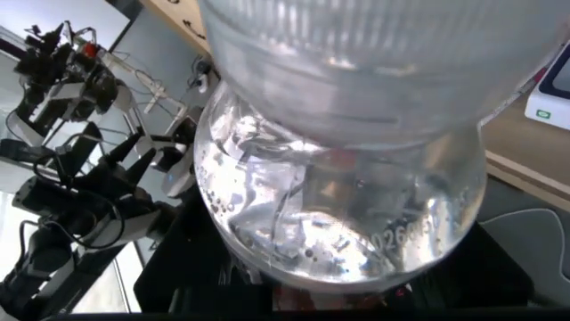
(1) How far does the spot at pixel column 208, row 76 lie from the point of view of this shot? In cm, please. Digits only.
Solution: 236.4
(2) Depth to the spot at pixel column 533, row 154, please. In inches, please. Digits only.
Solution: 17.8
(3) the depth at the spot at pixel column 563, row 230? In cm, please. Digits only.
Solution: 88.9
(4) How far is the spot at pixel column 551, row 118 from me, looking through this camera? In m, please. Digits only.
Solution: 0.417
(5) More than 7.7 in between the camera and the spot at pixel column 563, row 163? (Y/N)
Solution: Y
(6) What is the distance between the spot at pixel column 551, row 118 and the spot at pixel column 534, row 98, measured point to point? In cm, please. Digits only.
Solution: 3.6
